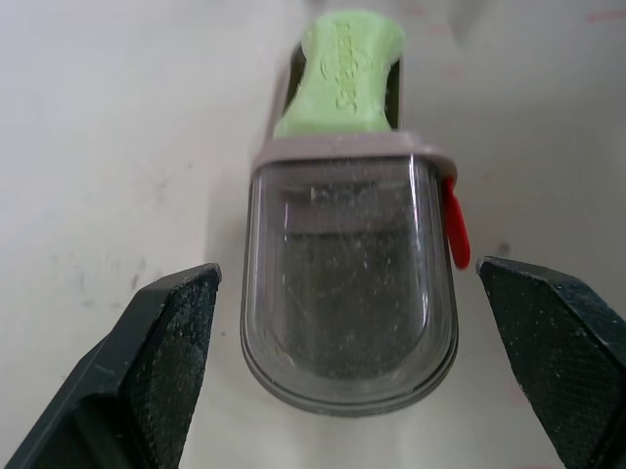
How distant is the soap case near (348, 284) from pixel (546, 283) in cm? -> 5
Which is nearest the camera out of the soap case near (348, 284) and pixel (214, 190)? -> soap case near (348, 284)
Identify the one closer to the camera: pixel (155, 251) or pixel (276, 200). -> pixel (276, 200)
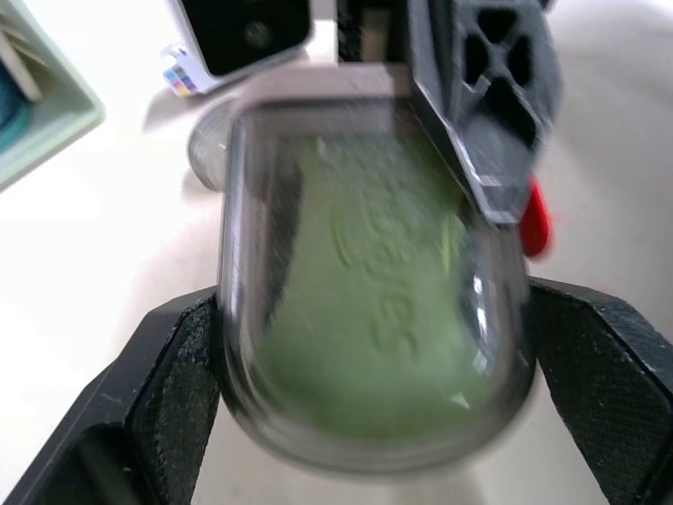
How distant is pixel (387, 161) from the green soap bar near (380, 317) in cm? -> 3
Which is nearest the camera out of pixel (198, 147) and pixel (575, 436)? -> pixel (575, 436)
Identify the one closer to the camera: the green soap bar near (380, 317) or pixel (197, 83). -> green soap bar near (380, 317)
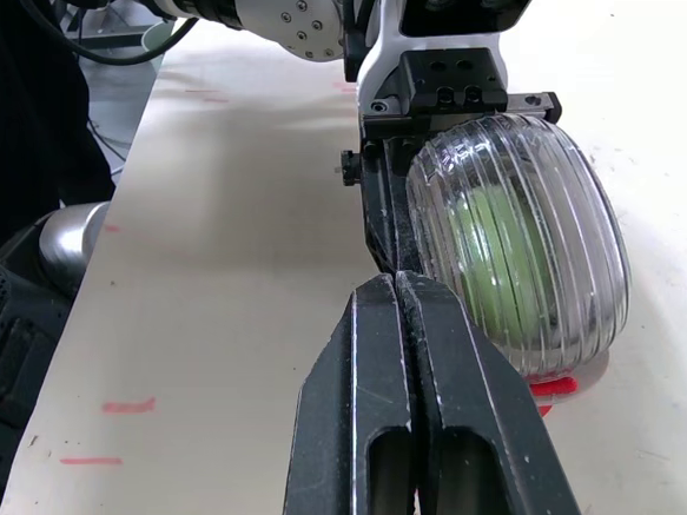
How distant is the green soap near (491, 262) from pixel (79, 437) in cm? -> 17
Which is nearest the camera out of the green soap near (491, 262) and pixel (91, 271)? -> green soap near (491, 262)
Identify the one closer to the camera: pixel (79, 437) or pixel (493, 250). -> pixel (493, 250)
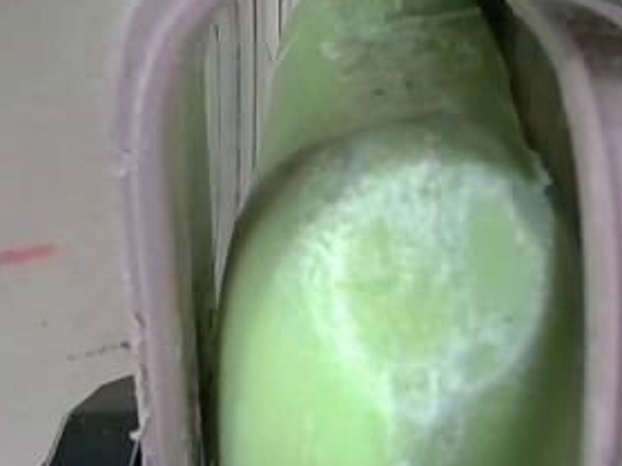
How distant is the green soap bar near (400, 435) from pixel (311, 83) in cm? -> 3
Which is nearest the camera out of pixel (504, 402) and pixel (400, 16)? -> pixel (504, 402)
